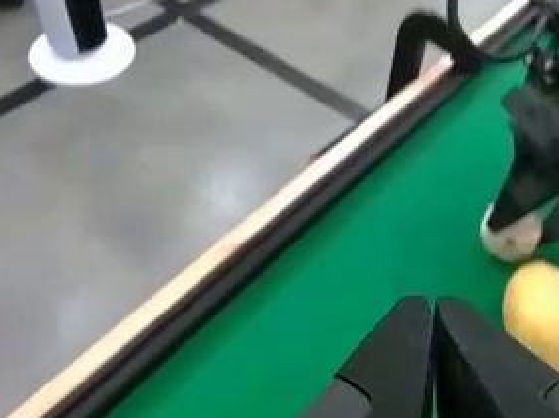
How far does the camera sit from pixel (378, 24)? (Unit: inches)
Around 84.7 inches.
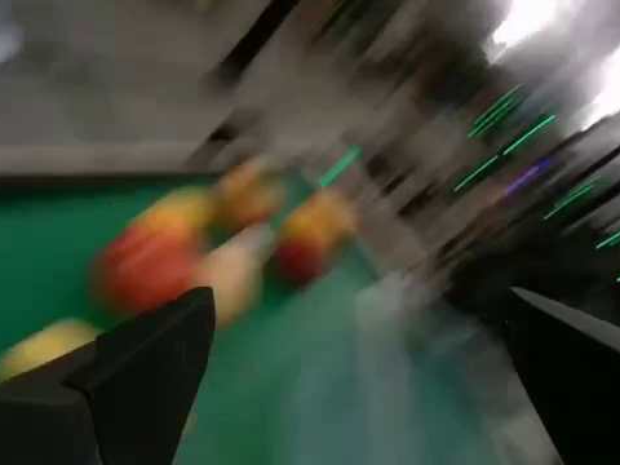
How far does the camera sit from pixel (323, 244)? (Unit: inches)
Around 19.5 inches.
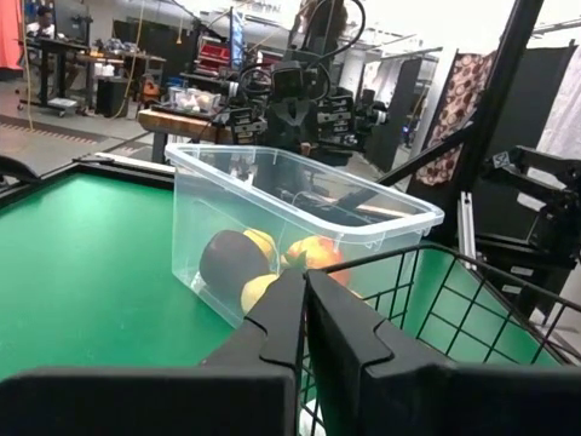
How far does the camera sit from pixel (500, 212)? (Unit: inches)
Around 123.9 inches.
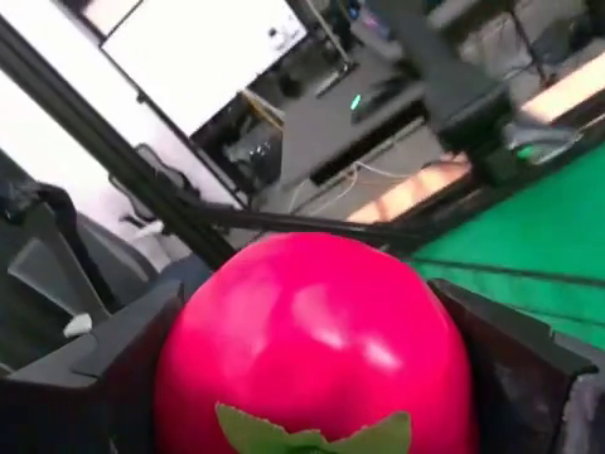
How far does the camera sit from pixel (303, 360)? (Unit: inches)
Around 2.7 inches.
